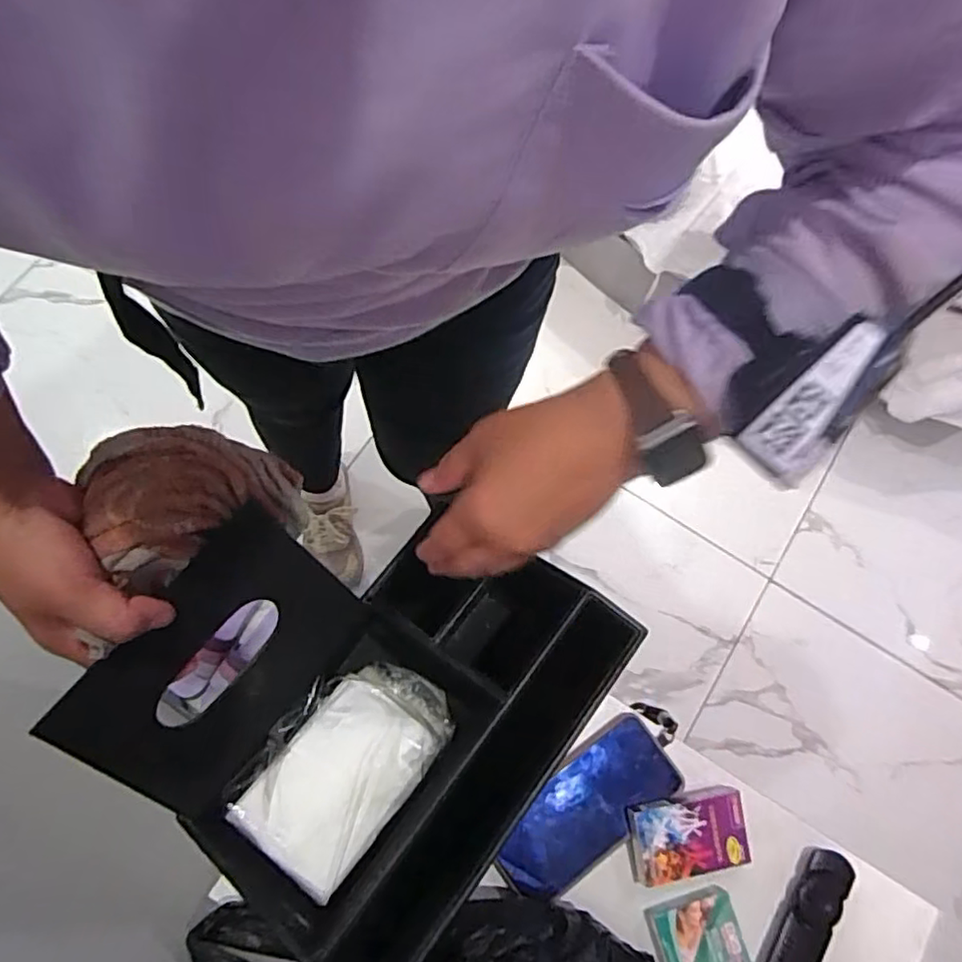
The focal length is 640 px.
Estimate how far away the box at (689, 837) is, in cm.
50.9
